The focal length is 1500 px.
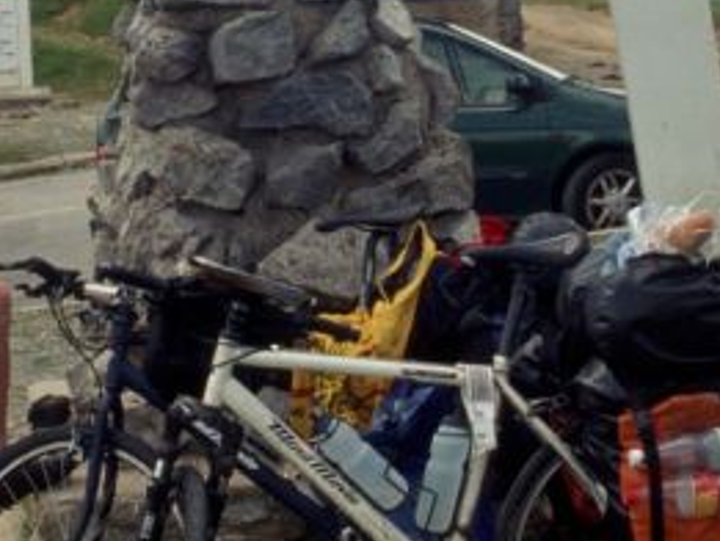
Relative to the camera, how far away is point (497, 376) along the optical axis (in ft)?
12.5

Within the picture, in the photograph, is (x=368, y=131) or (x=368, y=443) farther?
(x=368, y=131)

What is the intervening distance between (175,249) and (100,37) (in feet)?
75.9

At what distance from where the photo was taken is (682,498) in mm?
3750

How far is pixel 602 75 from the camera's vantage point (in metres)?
25.5

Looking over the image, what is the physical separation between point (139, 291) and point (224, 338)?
282mm

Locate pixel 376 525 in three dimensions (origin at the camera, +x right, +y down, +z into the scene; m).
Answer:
(0.04, 0.64, 3.81)

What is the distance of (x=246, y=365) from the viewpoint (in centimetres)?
377

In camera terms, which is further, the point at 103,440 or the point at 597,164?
the point at 597,164

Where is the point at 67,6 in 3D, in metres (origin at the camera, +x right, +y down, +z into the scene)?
(-5.78, -5.21, 29.50)

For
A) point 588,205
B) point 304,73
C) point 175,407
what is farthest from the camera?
point 588,205

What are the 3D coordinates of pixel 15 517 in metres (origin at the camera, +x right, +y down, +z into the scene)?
(-0.95, 0.68, 4.20)

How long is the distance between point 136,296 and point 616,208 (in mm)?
7865

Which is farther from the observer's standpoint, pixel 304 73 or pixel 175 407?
pixel 304 73

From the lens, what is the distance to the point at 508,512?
389 cm

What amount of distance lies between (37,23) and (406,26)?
24.1 meters

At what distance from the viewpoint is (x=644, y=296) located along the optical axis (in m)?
3.72

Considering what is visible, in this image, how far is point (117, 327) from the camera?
12.7ft

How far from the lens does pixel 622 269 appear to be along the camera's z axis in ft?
12.5

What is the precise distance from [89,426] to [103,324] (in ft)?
1.17

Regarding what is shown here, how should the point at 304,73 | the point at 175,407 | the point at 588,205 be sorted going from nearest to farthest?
the point at 175,407, the point at 304,73, the point at 588,205

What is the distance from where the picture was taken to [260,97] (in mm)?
5488

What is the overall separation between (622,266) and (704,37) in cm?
136
